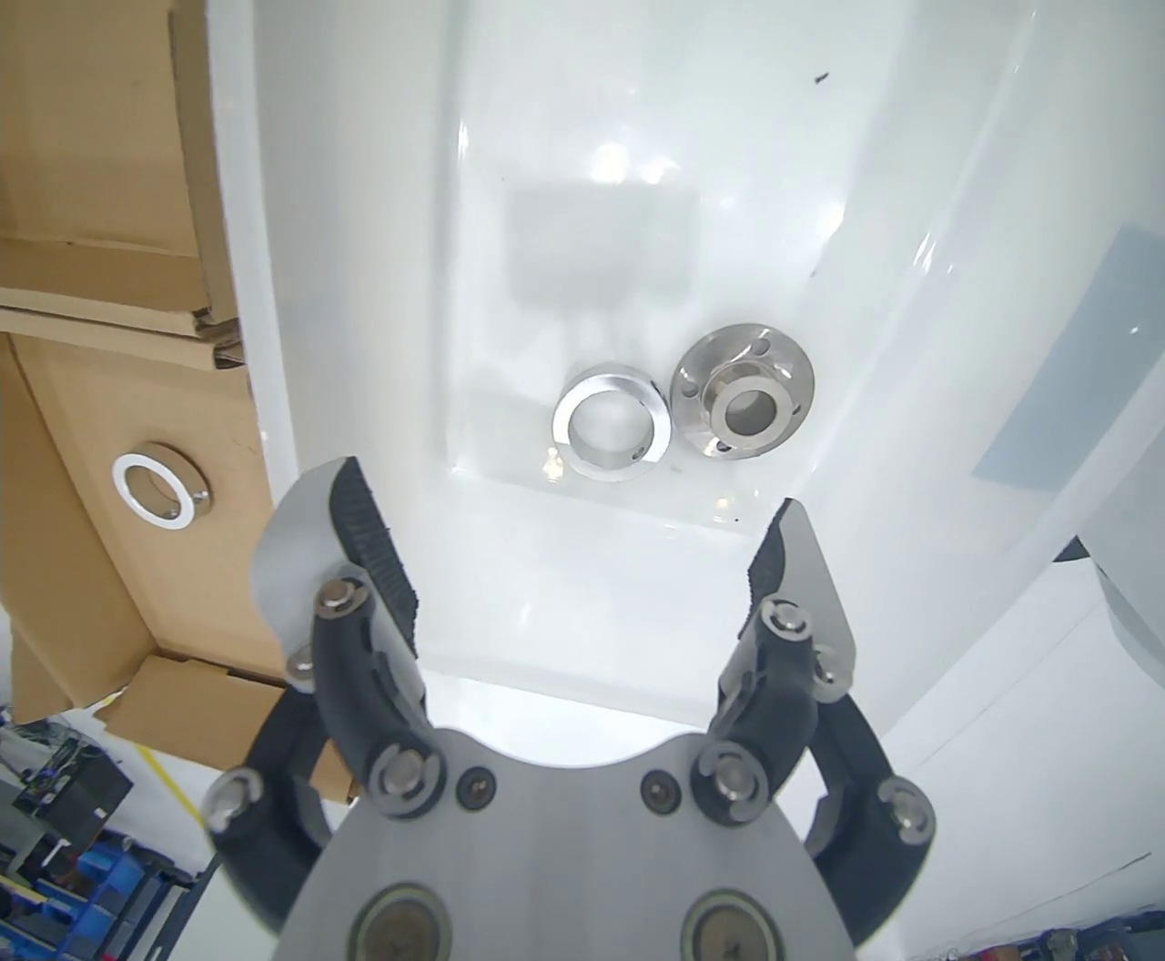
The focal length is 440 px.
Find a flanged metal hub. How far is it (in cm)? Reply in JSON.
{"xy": [743, 389], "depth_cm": 15.6}
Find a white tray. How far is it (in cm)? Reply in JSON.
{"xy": [584, 226], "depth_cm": 15.6}
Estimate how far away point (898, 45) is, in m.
0.119
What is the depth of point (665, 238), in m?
0.156
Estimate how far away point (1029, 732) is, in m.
0.346
